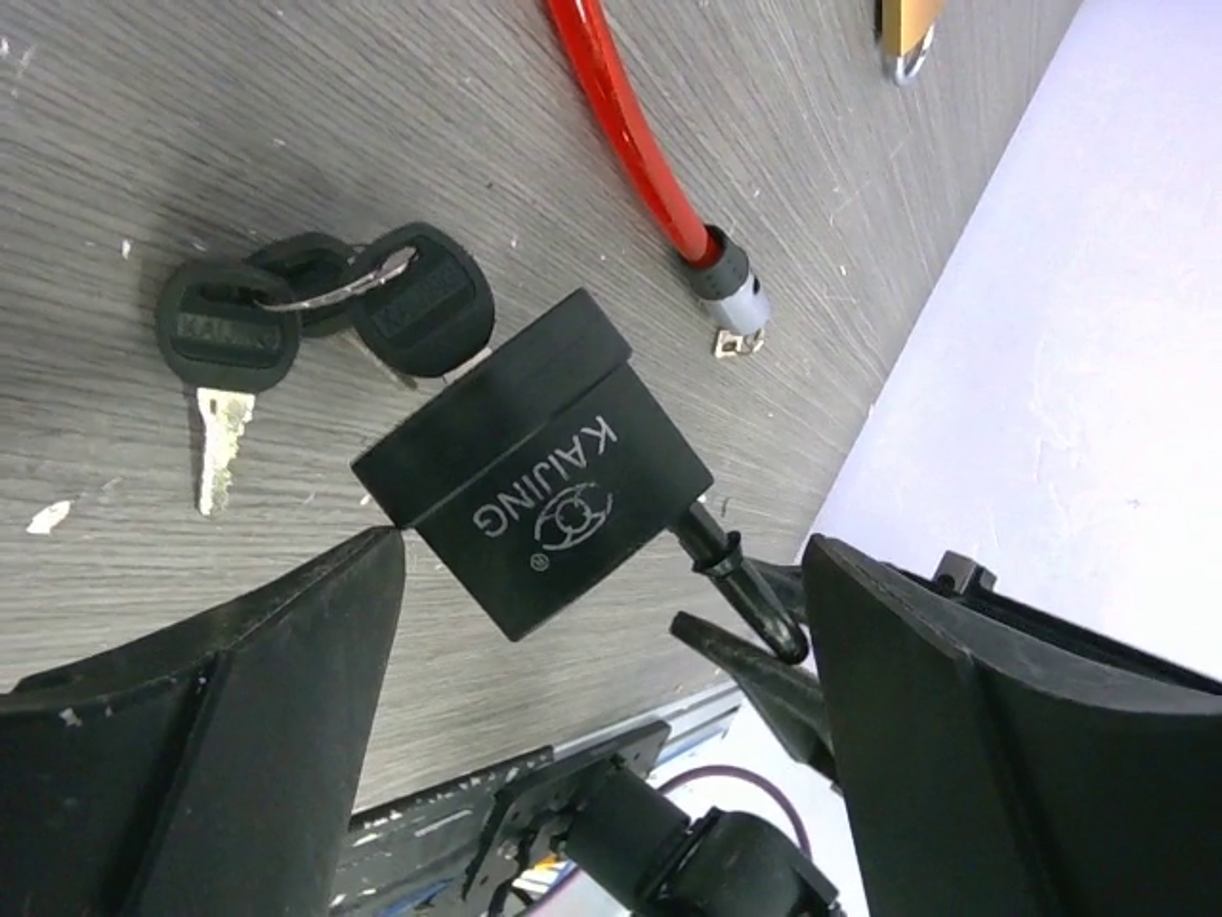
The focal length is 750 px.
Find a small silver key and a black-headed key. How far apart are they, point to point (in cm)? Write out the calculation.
Small silver key: pixel (226, 411), depth: about 16.6 cm
Black-headed key: pixel (426, 323), depth: about 13.6 cm
Offset in the image plane: about 5.4 cm
Depth offset = 16.6 - 13.6 = 3.0 cm
Distance = sqrt(offset in the image plane^2 + depth offset^2) = sqrt(5.4^2 + 3.0^2) = 6.2 cm
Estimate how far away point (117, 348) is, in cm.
14.6
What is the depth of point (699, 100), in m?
0.260
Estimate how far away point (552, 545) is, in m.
0.133
